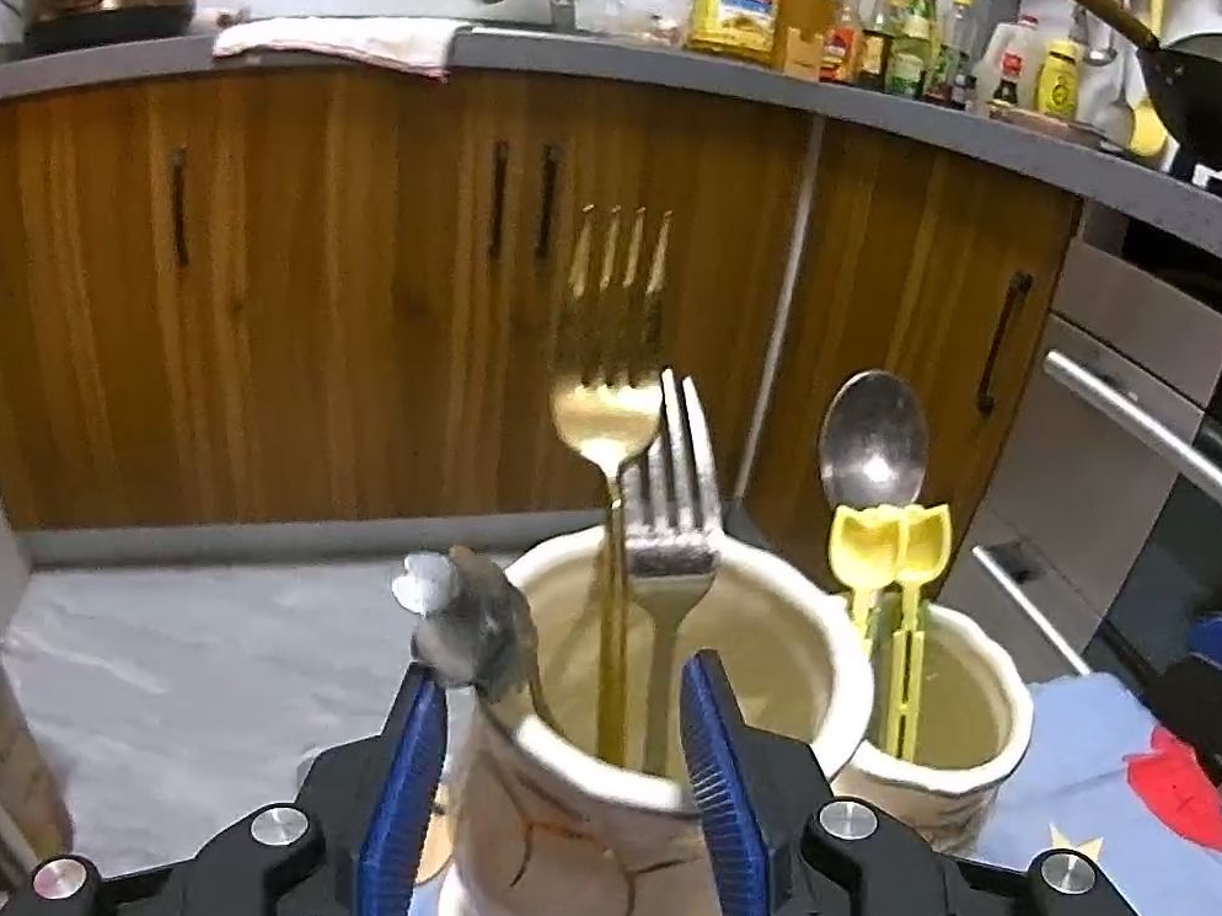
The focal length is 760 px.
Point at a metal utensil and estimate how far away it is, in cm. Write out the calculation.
Position in the image: (673, 510)
Edges: (629, 573), (716, 571)
Apparent size = √((716 − 629)² + (573 − 571)²) = 87 px
Actual size ≈ 2.2 cm
Distance = focal length × actual size / apparent size = 760 × 2.2 / 87 = 19.2 cm
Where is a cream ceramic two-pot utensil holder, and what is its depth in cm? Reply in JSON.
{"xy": [577, 910], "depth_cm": 13.9}
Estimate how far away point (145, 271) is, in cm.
82.7
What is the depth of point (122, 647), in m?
0.941
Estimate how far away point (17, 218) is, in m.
0.730
